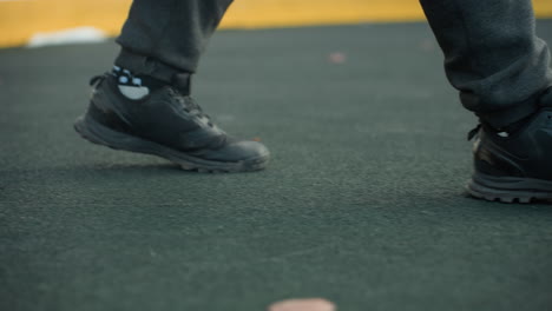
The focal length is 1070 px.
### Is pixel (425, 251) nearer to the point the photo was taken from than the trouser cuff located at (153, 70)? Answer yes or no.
Yes

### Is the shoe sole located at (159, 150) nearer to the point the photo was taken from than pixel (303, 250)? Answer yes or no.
No

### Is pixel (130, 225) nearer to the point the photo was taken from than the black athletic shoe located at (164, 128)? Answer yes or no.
Yes

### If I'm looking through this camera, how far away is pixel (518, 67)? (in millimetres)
It's about 1351 millimetres away.

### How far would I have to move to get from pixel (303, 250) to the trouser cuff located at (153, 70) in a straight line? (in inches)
My estimate is 17.7 inches.

